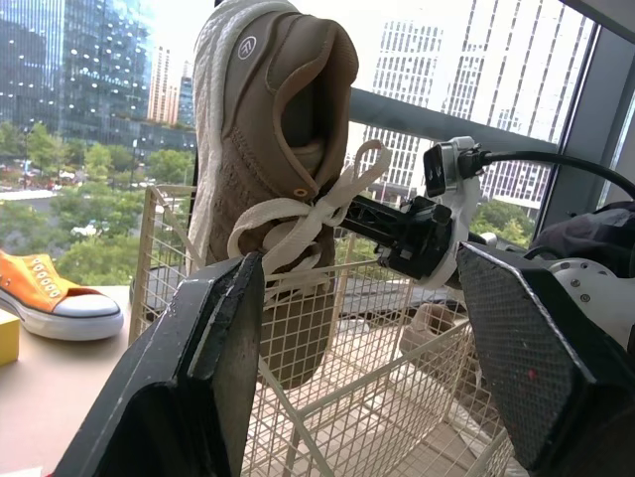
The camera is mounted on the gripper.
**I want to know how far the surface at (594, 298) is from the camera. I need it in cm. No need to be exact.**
24 cm

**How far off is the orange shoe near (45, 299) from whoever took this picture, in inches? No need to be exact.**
18 in

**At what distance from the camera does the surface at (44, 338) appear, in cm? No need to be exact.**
44 cm

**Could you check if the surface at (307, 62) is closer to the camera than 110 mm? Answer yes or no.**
No

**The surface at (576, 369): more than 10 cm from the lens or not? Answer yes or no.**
No

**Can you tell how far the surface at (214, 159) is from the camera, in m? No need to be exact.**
0.20 m

